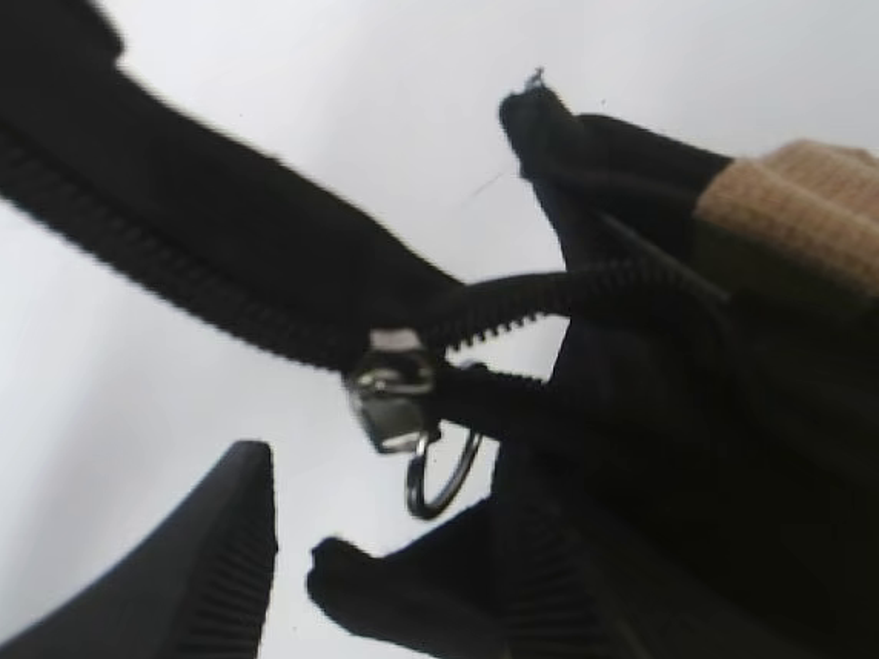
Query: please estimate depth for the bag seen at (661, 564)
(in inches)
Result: Approx. 3.2 inches.
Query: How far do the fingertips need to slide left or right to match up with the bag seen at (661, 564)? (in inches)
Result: Right by 1.2 inches.
